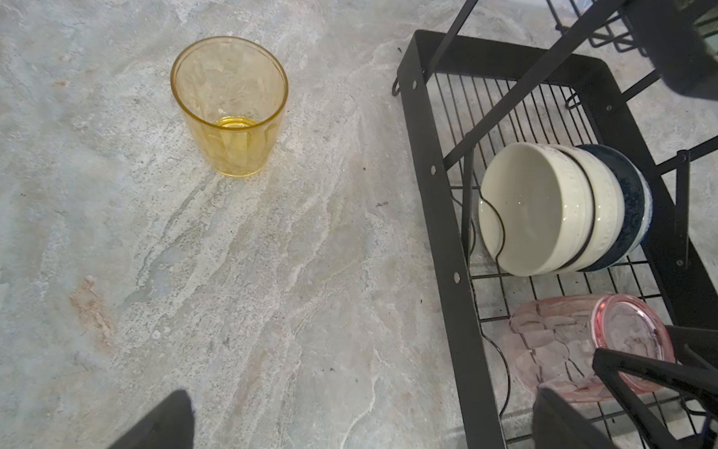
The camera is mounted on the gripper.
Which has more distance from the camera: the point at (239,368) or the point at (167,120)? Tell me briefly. The point at (167,120), I'd say.
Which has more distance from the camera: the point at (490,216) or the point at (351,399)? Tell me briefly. The point at (490,216), I'd say.
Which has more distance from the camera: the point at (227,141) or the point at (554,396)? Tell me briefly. The point at (227,141), I'd say.
